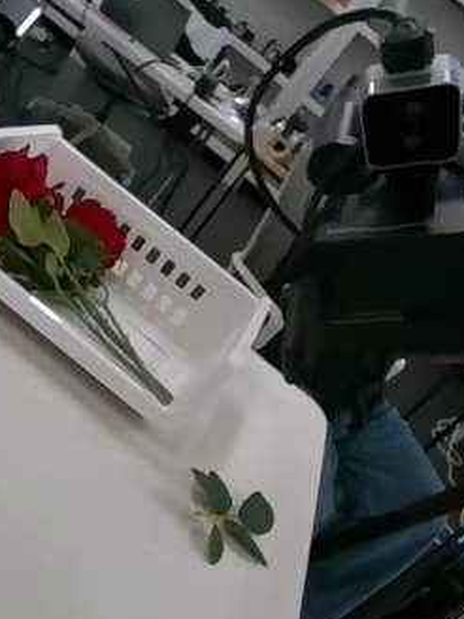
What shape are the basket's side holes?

They are small rounded rectangles.

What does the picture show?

Red roses lie in a white plastic basket on a white table beside a loose sprig of green leaves, with a person in jeans, black equipment and a cluttered workspace beyond.

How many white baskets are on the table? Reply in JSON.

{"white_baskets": 1}

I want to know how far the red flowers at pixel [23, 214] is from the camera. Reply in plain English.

It's 76.1 centimeters away.

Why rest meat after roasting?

Resting helps the meat keep its juices when it is cut.

